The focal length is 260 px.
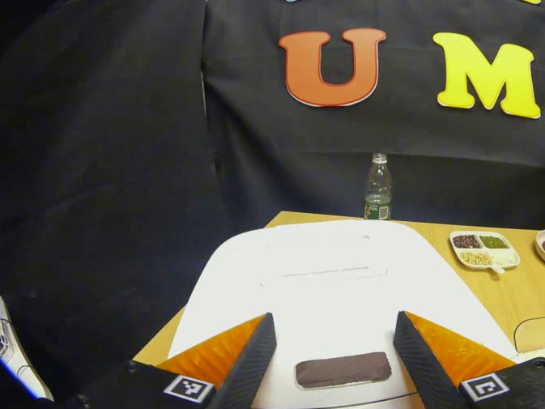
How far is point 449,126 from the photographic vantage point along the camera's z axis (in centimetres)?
55.8

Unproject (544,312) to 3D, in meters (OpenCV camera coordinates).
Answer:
(0.432, 0.205, 0.205)

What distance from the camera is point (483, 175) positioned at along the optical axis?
55.1cm

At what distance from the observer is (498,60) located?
1.335 feet

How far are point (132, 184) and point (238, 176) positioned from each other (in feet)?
1.172

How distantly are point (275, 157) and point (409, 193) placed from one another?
41.8cm

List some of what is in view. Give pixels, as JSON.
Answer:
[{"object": "dark button", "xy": [342, 369]}, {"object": "white rice cooker", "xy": [328, 279]}]

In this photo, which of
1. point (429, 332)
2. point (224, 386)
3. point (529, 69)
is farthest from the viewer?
point (529, 69)

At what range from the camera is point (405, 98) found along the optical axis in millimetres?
588

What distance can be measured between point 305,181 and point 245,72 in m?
0.449

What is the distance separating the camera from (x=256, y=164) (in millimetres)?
830

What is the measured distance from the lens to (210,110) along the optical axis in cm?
81.0

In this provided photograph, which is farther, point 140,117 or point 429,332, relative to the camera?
point 140,117

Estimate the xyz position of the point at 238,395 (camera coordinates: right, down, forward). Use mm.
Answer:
(-22, 88, 79)

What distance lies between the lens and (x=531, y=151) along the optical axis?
0.445 metres

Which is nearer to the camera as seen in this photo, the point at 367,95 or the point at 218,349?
the point at 218,349

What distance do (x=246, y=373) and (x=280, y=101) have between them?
76.6cm

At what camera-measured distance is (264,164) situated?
0.820 m
